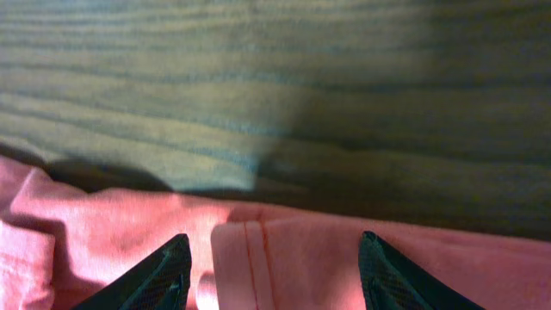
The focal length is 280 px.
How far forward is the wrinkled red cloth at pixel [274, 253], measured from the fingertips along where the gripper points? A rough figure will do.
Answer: 0.02m
